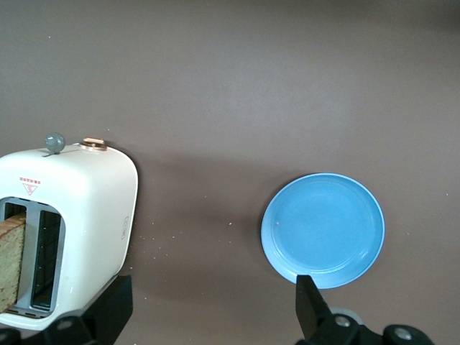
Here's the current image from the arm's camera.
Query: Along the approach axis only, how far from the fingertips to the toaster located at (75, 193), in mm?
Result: 151 millimeters
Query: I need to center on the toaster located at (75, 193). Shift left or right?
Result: Left
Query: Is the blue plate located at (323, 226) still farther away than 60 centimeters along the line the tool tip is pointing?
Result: Nope
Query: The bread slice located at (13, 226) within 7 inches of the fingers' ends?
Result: Nope
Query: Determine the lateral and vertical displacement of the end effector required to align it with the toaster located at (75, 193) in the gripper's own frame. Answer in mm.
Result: Left: 167 millimeters / up: 28 millimeters
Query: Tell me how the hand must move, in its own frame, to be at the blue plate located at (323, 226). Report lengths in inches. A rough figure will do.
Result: Right: 6 inches / down: 2 inches / forward: 12 inches
